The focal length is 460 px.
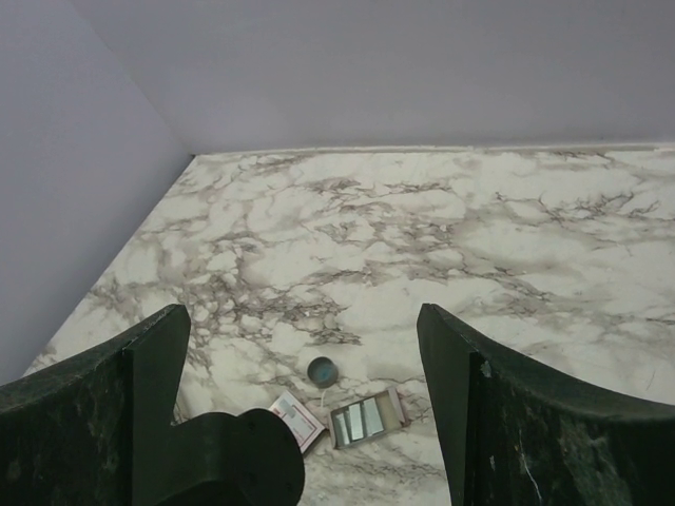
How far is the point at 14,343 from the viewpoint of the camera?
2.449 feet

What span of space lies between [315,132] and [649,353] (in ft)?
1.89

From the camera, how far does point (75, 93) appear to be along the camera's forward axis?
0.79 metres

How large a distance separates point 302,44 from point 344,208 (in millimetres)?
242

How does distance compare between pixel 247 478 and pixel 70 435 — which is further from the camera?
pixel 247 478

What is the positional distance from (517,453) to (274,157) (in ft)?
2.67

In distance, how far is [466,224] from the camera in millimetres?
582

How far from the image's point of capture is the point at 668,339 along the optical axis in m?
0.41

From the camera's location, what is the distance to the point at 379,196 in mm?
675

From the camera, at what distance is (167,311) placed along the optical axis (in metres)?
0.13

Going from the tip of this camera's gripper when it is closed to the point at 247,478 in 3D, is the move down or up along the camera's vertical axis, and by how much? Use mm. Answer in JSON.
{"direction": "down", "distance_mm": 94}

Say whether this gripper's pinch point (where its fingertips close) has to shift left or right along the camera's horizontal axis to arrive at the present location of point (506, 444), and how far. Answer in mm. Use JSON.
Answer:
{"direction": "right", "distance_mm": 40}

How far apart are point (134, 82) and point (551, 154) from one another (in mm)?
761

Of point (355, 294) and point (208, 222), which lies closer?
point (355, 294)

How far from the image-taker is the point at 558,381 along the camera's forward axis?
0.280 feet

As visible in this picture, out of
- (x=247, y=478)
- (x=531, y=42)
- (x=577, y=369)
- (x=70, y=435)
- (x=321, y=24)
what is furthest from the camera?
(x=321, y=24)

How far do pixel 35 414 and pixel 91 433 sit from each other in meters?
0.02

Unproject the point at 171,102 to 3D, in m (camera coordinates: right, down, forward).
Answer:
(-0.328, -0.296, 0.890)

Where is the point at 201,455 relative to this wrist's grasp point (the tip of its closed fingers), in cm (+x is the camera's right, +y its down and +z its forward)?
(-5.7, 8.1, 7.4)

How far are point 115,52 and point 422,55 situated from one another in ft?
1.93

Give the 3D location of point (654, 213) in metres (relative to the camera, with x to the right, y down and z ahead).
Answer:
(0.338, -0.042, 0.497)

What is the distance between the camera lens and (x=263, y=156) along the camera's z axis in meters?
0.86

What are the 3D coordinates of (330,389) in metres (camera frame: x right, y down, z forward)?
(-0.008, 0.150, 0.504)

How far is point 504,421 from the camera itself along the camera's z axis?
0.267 ft

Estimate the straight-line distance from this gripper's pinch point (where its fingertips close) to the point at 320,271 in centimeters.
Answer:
47.4

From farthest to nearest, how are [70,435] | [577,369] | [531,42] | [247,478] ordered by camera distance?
[531,42] > [577,369] > [247,478] > [70,435]

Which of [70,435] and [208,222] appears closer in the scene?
[70,435]
